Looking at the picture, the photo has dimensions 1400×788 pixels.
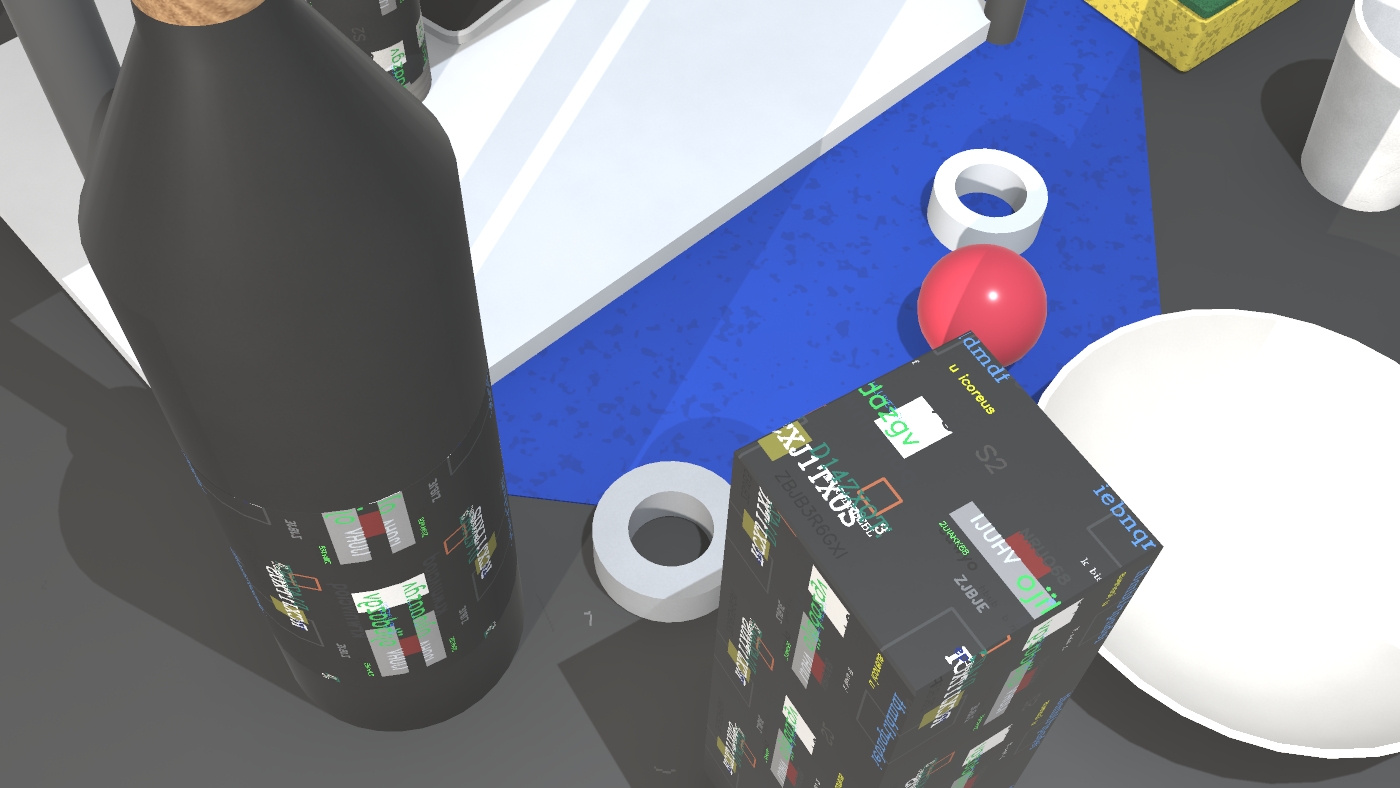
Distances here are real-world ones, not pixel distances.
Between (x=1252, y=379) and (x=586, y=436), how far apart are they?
26.9cm

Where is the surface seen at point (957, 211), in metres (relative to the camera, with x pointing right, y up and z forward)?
(0.113, 0.080, 0.628)

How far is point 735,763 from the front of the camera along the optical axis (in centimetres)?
45.8

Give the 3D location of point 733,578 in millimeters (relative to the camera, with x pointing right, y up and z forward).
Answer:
(9, -48, 374)

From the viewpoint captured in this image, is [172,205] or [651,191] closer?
[172,205]

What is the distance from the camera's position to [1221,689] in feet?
1.689

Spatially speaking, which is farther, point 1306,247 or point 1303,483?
point 1306,247

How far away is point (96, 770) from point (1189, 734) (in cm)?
38.5

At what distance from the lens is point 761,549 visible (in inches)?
13.54

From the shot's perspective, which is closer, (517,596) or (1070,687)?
(1070,687)

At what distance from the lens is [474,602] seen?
46.0 cm

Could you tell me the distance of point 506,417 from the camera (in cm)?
58.2

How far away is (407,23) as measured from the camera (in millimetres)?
625

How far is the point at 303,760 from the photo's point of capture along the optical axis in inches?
19.67

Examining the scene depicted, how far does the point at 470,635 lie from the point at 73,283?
0.841 feet

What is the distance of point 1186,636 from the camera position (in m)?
0.532

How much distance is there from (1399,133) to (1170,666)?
10.43 inches

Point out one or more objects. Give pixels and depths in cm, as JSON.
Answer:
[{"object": "box", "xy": [912, 585], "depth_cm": 31.2}, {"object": "ball", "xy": [984, 301], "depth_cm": 56.3}]
